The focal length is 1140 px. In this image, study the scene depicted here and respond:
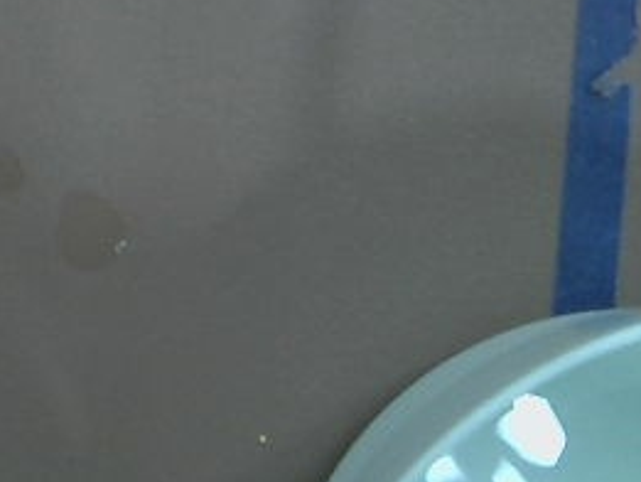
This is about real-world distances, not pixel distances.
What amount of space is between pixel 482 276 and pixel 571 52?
1.44 inches

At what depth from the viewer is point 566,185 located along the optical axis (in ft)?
0.596

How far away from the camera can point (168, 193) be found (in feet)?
0.555

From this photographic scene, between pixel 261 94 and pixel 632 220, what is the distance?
6.1cm

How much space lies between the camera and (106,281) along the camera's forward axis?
16.9 cm

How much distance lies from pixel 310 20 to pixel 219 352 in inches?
2.05

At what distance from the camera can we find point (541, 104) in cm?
17.9

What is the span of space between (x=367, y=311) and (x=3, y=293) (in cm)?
5.5

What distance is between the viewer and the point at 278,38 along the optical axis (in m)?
0.169

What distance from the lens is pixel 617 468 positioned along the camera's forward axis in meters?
0.186

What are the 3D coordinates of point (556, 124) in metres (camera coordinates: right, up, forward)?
(0.036, 0.018, 0.180)

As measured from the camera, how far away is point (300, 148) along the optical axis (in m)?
0.172

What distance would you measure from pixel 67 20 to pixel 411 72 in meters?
0.052

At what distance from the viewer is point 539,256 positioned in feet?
0.599

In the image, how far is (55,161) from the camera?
0.165 m

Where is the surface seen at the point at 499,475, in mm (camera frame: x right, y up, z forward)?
(27, -36, 183)

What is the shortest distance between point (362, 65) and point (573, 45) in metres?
0.033

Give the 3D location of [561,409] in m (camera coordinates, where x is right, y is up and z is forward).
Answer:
(0.036, -0.026, 0.182)
